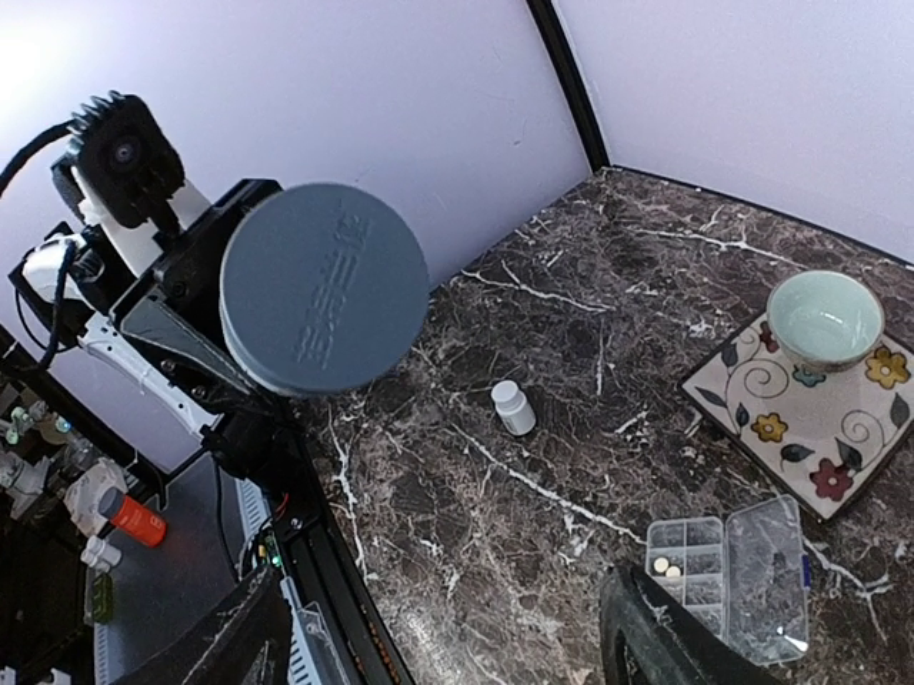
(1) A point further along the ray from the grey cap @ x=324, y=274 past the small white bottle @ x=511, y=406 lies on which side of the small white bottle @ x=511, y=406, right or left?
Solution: right
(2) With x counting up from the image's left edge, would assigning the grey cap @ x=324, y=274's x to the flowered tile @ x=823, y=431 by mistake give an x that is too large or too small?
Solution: too small
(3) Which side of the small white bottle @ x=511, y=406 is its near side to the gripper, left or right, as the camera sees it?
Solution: left
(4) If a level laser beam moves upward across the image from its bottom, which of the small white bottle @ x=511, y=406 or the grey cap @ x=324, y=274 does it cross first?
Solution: the small white bottle
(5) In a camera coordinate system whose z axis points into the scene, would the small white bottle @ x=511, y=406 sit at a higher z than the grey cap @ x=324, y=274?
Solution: yes
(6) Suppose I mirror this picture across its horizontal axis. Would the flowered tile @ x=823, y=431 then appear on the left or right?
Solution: right
